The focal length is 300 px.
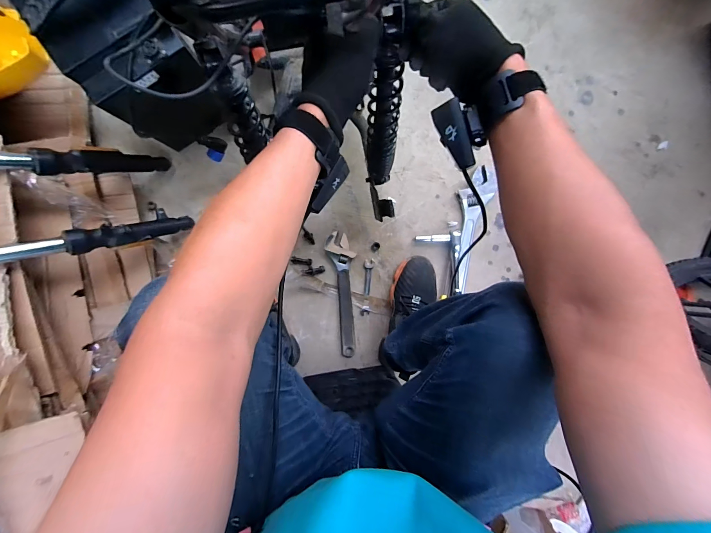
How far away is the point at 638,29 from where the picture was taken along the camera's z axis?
70.9 cm

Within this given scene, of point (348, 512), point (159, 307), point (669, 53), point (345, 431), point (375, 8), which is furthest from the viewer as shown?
point (669, 53)

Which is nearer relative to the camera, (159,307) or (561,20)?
(159,307)

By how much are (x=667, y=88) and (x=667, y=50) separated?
3.42 inches

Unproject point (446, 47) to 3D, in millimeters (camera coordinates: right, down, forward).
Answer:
(88, -214, 294)

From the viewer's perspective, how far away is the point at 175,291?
0.183 metres

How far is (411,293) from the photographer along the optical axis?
0.657 m

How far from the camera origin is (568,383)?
0.683ft

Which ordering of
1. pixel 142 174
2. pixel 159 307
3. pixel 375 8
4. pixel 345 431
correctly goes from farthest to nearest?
1. pixel 142 174
2. pixel 345 431
3. pixel 375 8
4. pixel 159 307

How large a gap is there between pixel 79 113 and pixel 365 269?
679mm

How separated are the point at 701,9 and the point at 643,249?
1.023 meters

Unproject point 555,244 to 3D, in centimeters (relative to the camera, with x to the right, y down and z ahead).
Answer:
(15.3, -1.7, 23.1)

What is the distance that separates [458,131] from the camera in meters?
0.305

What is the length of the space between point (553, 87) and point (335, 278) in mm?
675

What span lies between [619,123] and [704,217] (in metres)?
0.365

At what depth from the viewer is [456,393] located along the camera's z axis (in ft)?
1.037

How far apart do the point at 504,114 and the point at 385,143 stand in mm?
240

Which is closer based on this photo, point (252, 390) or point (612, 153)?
point (252, 390)

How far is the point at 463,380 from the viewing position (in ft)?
1.015

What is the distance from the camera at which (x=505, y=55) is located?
0.263 m

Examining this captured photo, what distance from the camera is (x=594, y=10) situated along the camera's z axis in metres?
0.690

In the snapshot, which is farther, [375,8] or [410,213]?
[410,213]

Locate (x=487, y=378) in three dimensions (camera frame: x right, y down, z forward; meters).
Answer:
(0.127, 0.108, 0.290)
